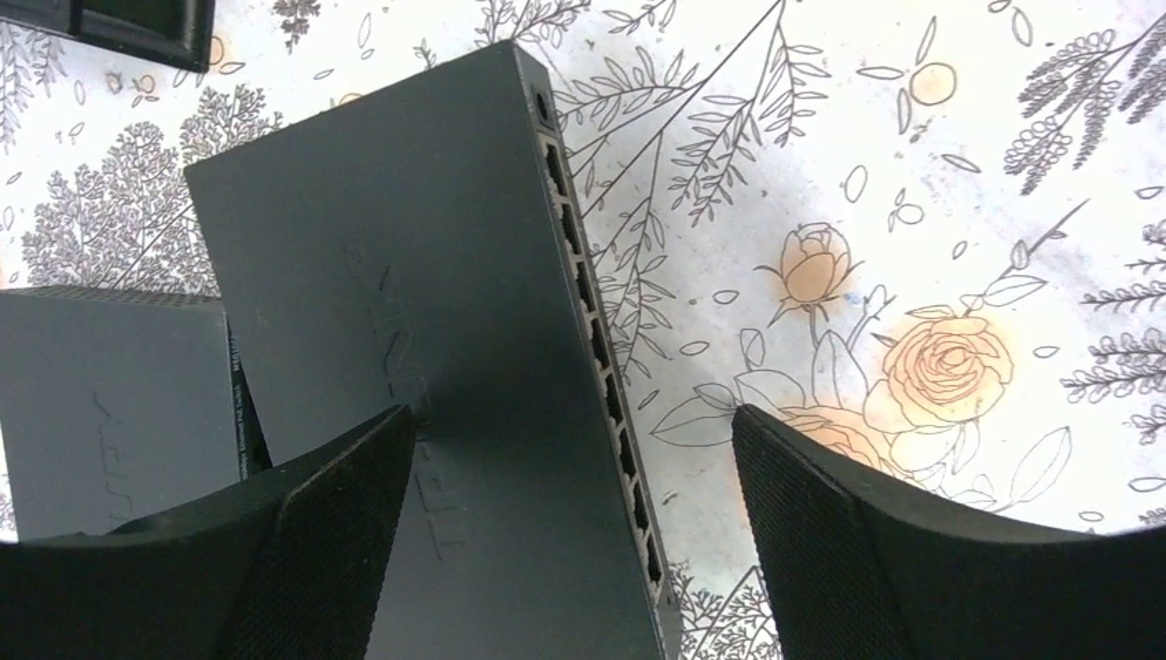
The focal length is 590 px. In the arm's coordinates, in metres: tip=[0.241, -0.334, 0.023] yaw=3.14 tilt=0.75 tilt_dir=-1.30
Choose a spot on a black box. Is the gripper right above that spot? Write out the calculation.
Black box: pixel (391, 213)
Where the gripper would land: (577, 410)
Error right in the image ≈ -0.044 m
Error up in the image ≈ 0.049 m
Image right, in the arm's axes = (cos(yaw), sin(yaw)) = (cos(3.14), sin(3.14)) = (-1.000, 0.002)
Image up, in the arm's axes = (-sin(yaw), cos(yaw)) = (-0.002, -1.000)
Move = error right · image right + error up · image up = -0.044 · (-1.000, 0.002) + 0.049 · (-0.002, -1.000) = (0.044, -0.049) m
Target = tip + move = (0.241, -0.334) + (0.044, -0.049) = (0.285, -0.383) m
Distance to move = √(0.044² + (-0.049)²) = 0.066 m
Lined up (within 0.02 m)? 0.066 ≥ 0.02, so no
